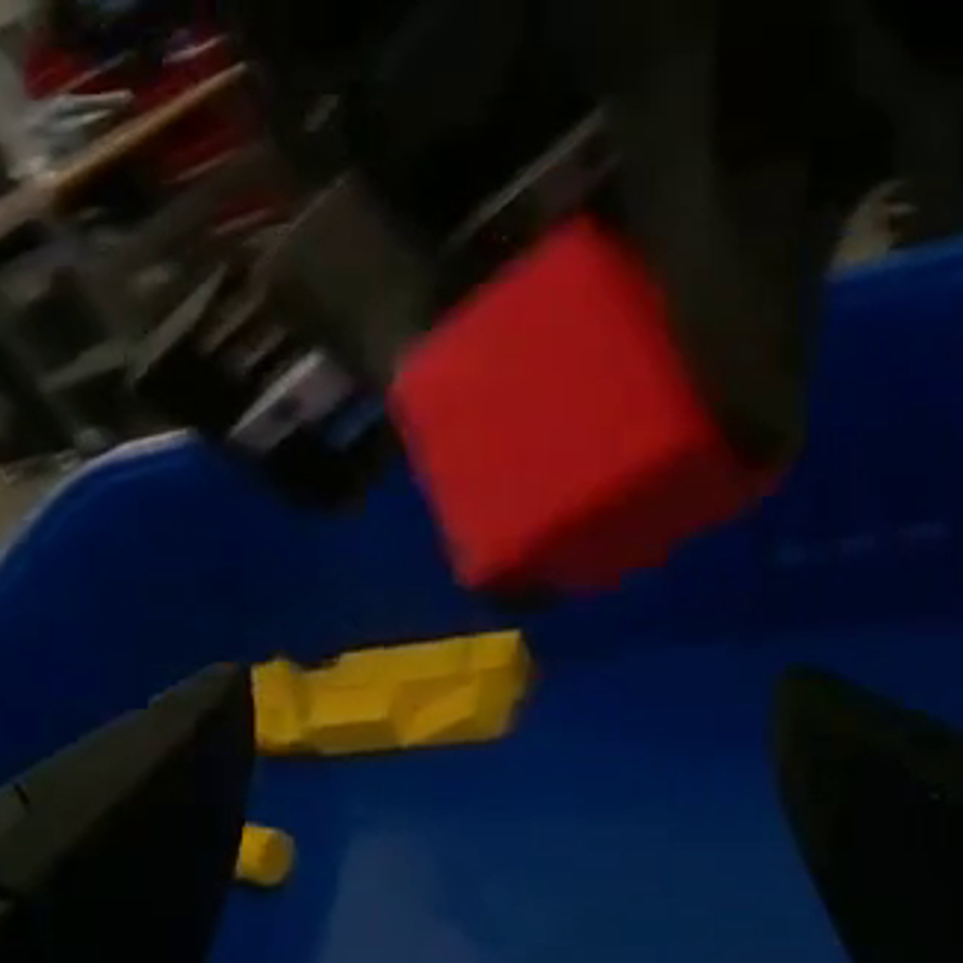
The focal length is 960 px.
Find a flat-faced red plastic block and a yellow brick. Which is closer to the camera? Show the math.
Flat-faced red plastic block: at (580, 468), depth ≈ 10.9 cm
Yellow brick: at (264, 858), depth ≈ 54.7 cm
Comparison: 10.9 < 54.7
Closer: flat-faced red plastic block
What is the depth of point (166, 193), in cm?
371.7
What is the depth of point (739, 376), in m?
0.11
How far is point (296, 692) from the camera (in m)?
0.63
